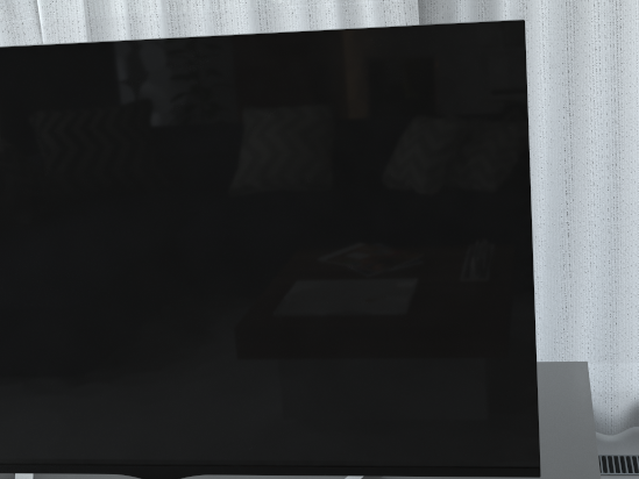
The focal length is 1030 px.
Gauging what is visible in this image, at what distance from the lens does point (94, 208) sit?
5.32 feet

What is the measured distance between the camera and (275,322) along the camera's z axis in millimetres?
1610

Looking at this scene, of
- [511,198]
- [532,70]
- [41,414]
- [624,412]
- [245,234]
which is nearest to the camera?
[511,198]

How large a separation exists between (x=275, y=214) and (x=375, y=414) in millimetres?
351

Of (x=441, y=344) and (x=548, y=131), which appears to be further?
(x=548, y=131)

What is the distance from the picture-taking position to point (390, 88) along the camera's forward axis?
147 cm

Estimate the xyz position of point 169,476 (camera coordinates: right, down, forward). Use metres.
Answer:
(-0.24, 0.38, 1.72)

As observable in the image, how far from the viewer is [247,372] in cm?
164

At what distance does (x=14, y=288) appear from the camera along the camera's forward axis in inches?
66.4

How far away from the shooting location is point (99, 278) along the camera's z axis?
5.42 ft

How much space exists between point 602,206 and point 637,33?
1.58ft

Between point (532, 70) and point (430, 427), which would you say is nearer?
point (430, 427)

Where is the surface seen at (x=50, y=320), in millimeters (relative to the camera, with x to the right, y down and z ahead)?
(-426, 127, 1689)

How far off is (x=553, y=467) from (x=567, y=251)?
1113mm

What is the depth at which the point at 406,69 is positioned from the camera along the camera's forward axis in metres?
1.46

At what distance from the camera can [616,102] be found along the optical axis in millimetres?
2678

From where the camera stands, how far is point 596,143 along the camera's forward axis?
108 inches

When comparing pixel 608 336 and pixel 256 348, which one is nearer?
pixel 256 348

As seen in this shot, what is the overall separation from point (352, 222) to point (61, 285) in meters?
0.48

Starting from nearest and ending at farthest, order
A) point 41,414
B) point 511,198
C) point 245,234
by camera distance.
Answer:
point 511,198, point 245,234, point 41,414

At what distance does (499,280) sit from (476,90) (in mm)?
287

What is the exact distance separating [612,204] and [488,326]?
1350 mm

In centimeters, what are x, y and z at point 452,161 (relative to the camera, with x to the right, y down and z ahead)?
(19, -11, 148)
